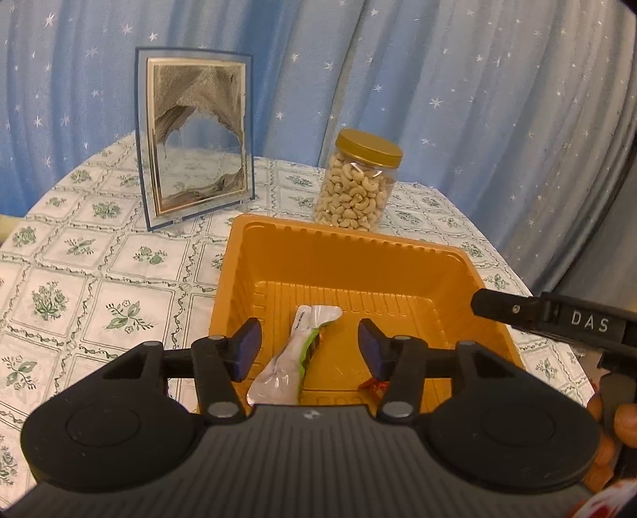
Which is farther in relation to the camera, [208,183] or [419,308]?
[208,183]

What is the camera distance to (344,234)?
0.981 feet

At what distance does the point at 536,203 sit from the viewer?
928mm

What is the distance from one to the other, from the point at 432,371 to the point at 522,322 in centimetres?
8.6

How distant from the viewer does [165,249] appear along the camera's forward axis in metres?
0.312

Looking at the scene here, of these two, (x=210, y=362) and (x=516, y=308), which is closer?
(x=210, y=362)

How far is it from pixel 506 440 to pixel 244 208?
0.413 meters

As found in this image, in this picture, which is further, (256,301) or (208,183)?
(208,183)

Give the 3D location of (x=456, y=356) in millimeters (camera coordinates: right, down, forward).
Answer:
(48, 34, 85)

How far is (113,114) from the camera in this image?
1.695 feet

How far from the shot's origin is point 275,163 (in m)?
0.602

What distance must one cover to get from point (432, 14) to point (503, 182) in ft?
1.796

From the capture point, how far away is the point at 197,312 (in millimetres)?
261

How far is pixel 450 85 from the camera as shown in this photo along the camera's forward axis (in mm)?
566

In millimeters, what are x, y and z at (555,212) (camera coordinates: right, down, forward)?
(1013, -162, 903)

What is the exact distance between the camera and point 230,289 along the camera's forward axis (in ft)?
0.696

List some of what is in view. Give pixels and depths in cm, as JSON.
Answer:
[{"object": "white-and-green foil snack packet", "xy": [296, 354], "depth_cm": 21.7}, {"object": "round desk", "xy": [100, 287], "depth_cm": 24.5}, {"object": "shallow orange plastic tray", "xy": [346, 254], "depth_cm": 30.8}, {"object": "blue star-sprinkled curtain", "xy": [437, 79], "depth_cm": 56.6}, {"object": "gold lid", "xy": [369, 147], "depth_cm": 35.0}]

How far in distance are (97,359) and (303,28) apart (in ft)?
1.968
